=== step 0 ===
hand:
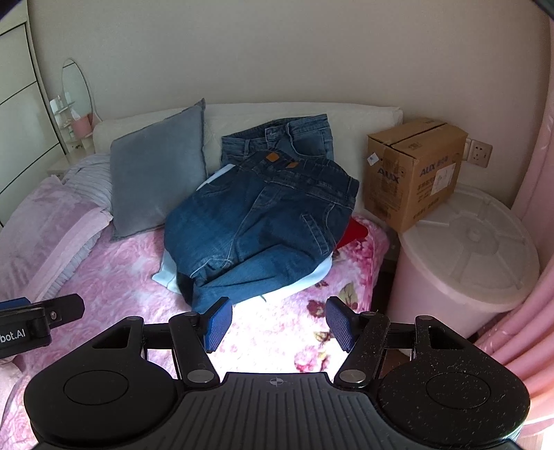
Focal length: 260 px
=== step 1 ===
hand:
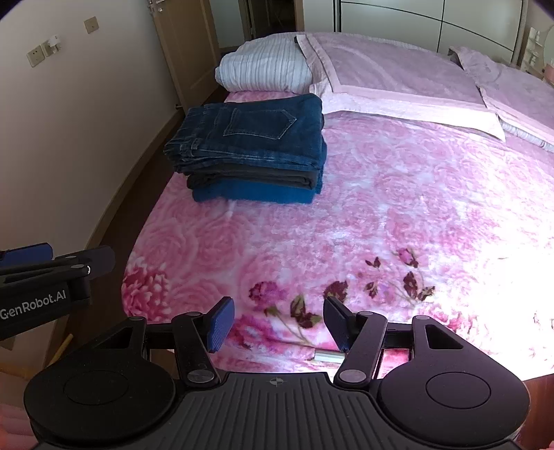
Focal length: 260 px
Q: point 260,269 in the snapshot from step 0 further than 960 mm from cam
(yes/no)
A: No.
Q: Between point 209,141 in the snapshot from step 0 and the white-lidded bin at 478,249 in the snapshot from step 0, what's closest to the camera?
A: The white-lidded bin at 478,249 in the snapshot from step 0 is closer.
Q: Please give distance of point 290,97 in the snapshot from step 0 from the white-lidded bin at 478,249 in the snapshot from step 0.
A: I'd say 780 mm.
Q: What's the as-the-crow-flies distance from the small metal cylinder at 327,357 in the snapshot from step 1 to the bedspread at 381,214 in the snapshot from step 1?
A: Estimated: 306 mm.
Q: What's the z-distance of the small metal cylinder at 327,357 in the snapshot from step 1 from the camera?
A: Depth: 356 mm.
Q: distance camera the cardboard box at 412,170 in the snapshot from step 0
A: That's 488 mm.
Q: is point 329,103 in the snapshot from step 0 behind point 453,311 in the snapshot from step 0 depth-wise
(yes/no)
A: Yes.
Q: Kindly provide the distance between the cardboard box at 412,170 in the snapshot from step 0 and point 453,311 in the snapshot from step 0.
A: Looks like 361 mm.
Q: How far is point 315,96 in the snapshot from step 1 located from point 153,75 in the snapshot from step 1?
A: roughly 1485 mm
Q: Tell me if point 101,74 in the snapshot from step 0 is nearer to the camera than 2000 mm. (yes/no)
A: Yes.
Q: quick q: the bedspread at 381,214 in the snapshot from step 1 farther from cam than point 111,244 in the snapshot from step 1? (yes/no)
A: No.
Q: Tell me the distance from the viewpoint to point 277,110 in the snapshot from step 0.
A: Point 277,110 in the snapshot from step 0 sits about 731 mm away.
